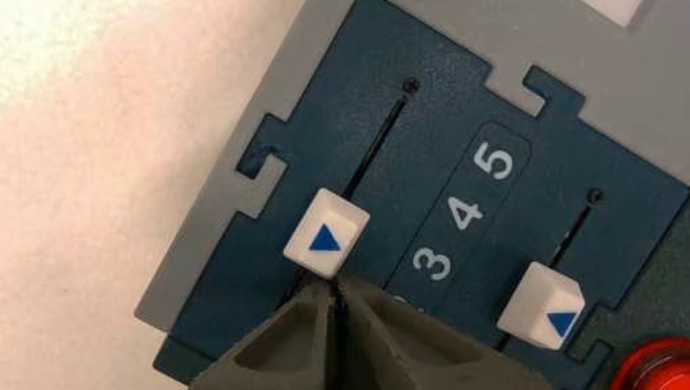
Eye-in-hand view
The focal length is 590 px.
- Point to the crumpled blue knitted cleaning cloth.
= no crumpled blue knitted cleaning cloth visible
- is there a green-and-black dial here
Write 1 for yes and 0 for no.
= 0
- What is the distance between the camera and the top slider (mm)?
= 136
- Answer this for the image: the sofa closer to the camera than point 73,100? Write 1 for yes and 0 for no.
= not found
